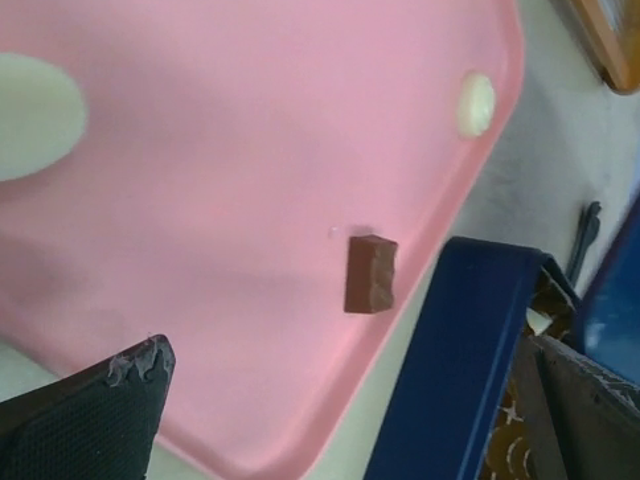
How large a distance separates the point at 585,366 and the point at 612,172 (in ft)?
1.947

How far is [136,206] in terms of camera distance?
179 mm

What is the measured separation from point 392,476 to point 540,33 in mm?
322

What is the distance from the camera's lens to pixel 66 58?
15.8 cm

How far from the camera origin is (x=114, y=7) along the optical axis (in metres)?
0.166

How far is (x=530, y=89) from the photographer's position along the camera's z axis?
403 millimetres

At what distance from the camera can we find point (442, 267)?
1.078 ft

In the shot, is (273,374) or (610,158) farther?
(610,158)

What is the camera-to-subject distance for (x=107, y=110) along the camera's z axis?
0.554 ft

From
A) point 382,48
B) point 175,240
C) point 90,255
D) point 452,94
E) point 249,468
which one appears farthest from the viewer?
point 452,94

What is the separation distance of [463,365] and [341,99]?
15.3cm

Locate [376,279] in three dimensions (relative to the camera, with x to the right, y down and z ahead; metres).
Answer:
(0.027, 0.018, 0.262)

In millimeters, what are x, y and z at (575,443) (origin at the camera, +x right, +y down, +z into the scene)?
(53, 42, 111)

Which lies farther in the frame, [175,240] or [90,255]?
[175,240]

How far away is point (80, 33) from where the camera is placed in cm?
16.0

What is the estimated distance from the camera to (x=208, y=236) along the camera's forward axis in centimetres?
20.2

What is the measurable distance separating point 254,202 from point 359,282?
0.071m

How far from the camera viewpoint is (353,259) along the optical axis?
26.1 cm

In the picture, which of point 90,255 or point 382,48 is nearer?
point 90,255

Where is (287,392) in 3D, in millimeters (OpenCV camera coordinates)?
(-13, 65, 243)

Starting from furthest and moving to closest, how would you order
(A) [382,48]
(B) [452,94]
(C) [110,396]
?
(B) [452,94], (A) [382,48], (C) [110,396]

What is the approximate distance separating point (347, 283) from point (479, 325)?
0.087 meters

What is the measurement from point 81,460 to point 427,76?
24.4 cm
